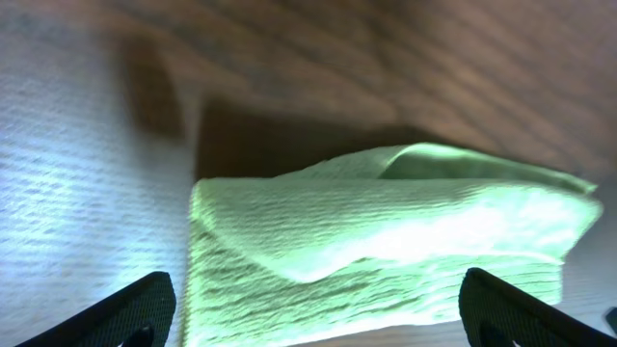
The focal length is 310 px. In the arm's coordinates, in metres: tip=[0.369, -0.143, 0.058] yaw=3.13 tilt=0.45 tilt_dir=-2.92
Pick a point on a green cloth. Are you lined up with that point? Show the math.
Green cloth: at (337, 245)
Spot straight below the gripper: (275, 237)
Error right in the image ~ 0.027 m
Error up in the image ~ -0.010 m
Image right, in the arm's axes = (cos(yaw), sin(yaw)) = (cos(3.13), sin(3.13)) = (-1.000, 0.012)
Image up, in the arm's axes = (-sin(yaw), cos(yaw)) = (-0.012, -1.000)
Move = error right * image right + error up * image up = 0.027 * (-1.000, 0.012) + (-0.010) * (-0.012, -1.000) = (-0.027, 0.010) m
Goal = tip + move = (0.369, -0.143) + (-0.027, 0.010) = (0.342, -0.133) m
Distance to move = sqrt((-0.027)**2 + 0.010**2) = 0.029 m
Lined up (within 0.02 m)? 0.029 >= 0.02, so no
